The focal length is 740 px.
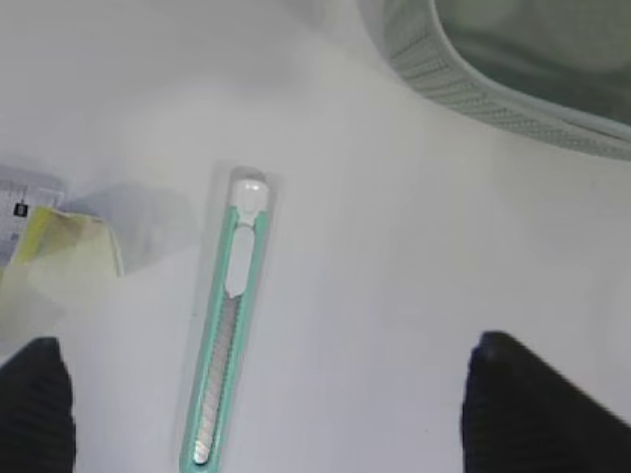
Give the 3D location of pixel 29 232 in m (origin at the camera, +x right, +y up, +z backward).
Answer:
(-0.107, 0.001, -0.275)

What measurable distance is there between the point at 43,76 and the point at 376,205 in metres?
0.15

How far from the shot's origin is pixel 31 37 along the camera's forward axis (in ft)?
0.96

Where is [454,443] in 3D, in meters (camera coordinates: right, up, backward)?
(0.060, -0.090, -0.334)

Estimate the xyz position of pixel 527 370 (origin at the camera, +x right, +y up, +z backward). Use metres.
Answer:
(0.029, -0.018, -0.105)

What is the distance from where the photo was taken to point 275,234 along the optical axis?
1.037 ft

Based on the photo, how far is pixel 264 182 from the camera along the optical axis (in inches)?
12.39

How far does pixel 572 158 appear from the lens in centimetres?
34.2

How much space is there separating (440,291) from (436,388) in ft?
0.14

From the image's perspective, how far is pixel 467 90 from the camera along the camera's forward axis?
0.830 ft

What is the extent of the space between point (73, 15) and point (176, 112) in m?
0.06

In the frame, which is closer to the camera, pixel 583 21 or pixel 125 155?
pixel 125 155

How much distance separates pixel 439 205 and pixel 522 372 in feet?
0.75

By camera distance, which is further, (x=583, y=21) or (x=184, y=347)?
(x=583, y=21)

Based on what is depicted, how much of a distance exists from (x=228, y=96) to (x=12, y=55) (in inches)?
3.48

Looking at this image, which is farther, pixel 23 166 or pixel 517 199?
pixel 517 199

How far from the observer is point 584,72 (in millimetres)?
342

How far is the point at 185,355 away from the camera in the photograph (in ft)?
1.02

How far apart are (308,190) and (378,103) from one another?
1.92 inches

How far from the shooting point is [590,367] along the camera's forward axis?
346 mm

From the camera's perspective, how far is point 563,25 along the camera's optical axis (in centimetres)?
33.9
